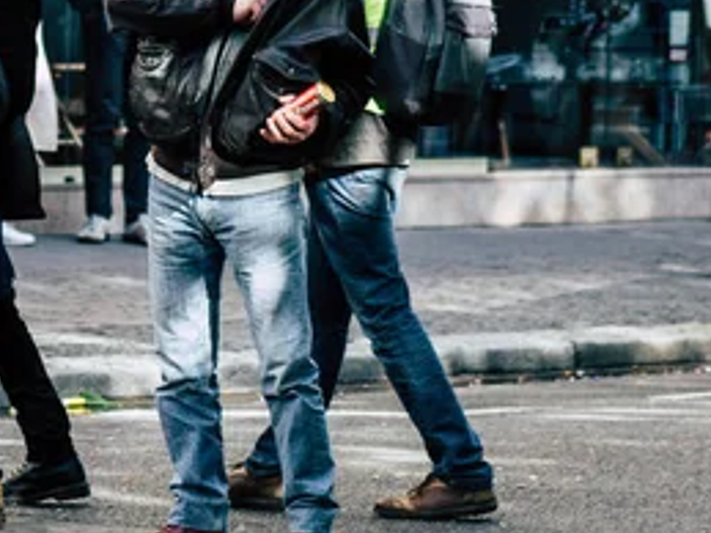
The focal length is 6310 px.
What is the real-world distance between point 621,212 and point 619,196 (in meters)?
0.11

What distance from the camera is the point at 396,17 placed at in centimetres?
1680

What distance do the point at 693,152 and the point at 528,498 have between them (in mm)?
15901

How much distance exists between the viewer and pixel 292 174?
1539 cm

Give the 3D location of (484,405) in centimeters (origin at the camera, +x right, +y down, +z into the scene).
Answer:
(45, 48, 2190)

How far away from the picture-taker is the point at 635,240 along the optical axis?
3101cm

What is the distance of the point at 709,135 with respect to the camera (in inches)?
1331

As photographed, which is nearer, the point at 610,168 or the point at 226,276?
the point at 226,276

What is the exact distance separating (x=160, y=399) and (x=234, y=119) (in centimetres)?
92

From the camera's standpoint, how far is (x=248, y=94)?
15.1 m

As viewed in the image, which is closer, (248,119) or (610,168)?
(248,119)

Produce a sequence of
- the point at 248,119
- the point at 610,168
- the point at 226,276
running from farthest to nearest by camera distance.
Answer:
the point at 610,168, the point at 226,276, the point at 248,119

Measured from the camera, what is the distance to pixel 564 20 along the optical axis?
108ft

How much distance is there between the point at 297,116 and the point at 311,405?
34.1 inches

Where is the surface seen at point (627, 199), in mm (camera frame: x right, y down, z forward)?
(1415, -350, 32905)

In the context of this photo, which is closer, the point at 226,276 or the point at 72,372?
the point at 72,372

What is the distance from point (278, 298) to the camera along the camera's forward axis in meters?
15.4

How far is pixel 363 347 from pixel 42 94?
274 cm

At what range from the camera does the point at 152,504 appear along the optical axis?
17.4 m

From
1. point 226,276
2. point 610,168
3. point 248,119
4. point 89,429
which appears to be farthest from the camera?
point 610,168

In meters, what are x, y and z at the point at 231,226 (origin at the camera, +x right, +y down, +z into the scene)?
(-0.30, -0.10, 15.34)

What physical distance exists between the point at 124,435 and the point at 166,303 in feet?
15.1

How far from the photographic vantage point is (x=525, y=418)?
2101 cm
